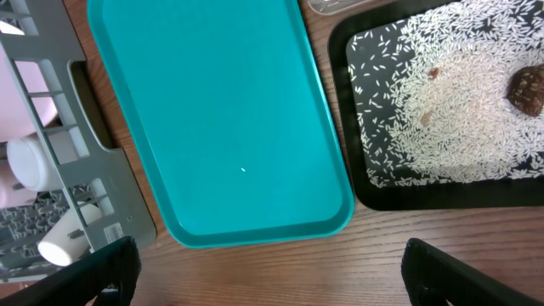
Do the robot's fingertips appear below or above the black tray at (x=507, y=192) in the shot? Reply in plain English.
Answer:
In the shot, the robot's fingertips are below the black tray at (x=507, y=192).
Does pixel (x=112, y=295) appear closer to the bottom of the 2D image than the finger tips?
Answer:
Yes.
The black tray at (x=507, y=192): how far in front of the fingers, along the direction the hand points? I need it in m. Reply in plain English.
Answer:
The approach-axis offset between the TCP and the black tray at (x=507, y=192) is 0.145 m.
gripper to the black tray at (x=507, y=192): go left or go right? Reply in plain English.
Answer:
To center on the black tray at (x=507, y=192), the arm must translate right.
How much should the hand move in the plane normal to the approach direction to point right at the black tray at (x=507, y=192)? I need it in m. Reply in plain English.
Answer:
The alignment correction needed for the black tray at (x=507, y=192) in the end effector's frame is 0.219 m to the right and 0.068 m down.
